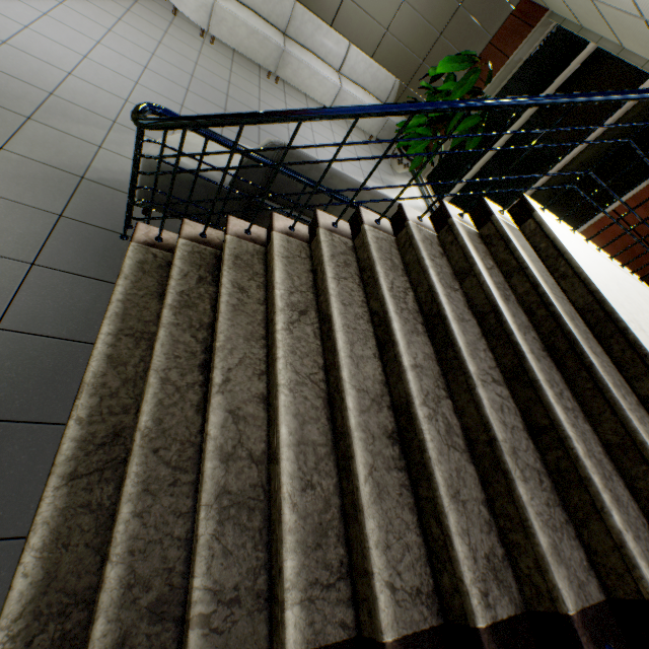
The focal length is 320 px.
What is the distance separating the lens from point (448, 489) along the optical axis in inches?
56.1

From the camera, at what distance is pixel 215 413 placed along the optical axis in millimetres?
1613

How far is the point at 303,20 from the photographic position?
5.98 m

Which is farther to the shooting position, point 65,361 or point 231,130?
point 231,130

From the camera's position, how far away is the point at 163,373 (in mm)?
1764

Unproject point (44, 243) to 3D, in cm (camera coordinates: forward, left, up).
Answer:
(218, 188, 54)

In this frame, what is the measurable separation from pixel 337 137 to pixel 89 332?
19.3 feet

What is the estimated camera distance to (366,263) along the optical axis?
232 centimetres

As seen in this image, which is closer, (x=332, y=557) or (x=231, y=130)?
(x=332, y=557)

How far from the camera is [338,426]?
5.51 feet

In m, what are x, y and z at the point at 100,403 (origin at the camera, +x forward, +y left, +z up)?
(1.69, 1.16, -0.41)

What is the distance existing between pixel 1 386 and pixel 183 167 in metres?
1.77

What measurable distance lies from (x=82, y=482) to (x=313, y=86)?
719 centimetres

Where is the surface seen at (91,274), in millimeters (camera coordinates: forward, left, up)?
(2232, 1601, 345)

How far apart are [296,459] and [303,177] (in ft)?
6.61

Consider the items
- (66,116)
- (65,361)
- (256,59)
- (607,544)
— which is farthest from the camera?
(256,59)

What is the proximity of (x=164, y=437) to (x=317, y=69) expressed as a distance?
6978 mm

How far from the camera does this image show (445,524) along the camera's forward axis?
52.3 inches

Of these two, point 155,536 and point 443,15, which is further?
point 443,15

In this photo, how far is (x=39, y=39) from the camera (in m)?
3.32

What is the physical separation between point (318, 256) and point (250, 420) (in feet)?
4.08

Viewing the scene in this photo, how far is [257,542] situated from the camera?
1.40 meters

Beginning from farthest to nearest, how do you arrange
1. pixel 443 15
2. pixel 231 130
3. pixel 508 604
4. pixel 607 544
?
pixel 443 15
pixel 231 130
pixel 607 544
pixel 508 604
